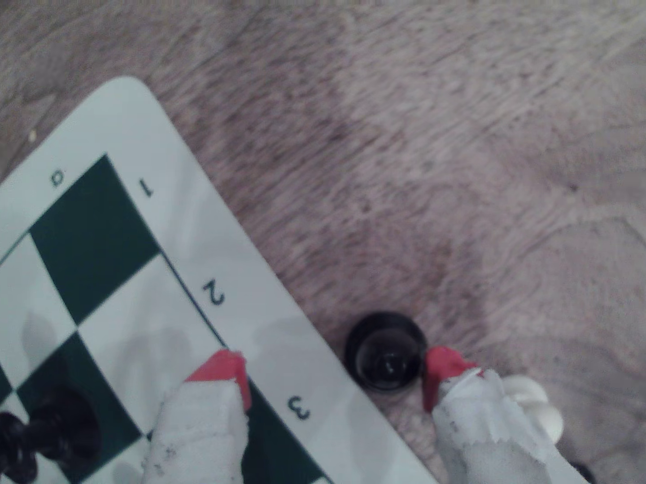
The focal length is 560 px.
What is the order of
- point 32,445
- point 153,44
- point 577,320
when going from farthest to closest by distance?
point 153,44
point 577,320
point 32,445

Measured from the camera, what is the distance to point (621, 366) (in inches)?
5.22

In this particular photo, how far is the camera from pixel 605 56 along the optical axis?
14.6 cm

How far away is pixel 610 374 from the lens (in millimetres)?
133

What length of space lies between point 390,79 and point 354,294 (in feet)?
0.200

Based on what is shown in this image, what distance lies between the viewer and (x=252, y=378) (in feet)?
0.464

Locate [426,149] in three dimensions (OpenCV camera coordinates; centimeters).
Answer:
(2.8, -2.5, 14.7)

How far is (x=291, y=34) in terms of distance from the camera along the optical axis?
6.12 inches

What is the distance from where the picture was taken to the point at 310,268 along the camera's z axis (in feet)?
0.475

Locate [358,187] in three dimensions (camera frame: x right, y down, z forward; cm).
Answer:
(0.9, -1.4, 14.7)

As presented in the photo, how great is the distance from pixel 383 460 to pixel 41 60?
0.578 ft

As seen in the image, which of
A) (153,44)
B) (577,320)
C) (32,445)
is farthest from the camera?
(153,44)

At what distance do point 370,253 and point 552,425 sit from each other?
6.4 cm

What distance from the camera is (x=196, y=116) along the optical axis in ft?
0.506

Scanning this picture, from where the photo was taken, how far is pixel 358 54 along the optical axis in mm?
153

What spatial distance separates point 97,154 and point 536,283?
134mm

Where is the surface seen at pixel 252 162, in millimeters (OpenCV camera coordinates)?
(-20, -22, 150)

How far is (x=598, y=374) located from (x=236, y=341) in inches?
3.91

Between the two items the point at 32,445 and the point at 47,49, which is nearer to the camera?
the point at 32,445

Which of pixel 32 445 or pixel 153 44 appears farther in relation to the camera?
pixel 153 44

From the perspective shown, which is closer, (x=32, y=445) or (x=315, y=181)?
(x=32, y=445)

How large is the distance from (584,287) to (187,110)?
0.406ft

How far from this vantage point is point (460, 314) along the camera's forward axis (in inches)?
5.48
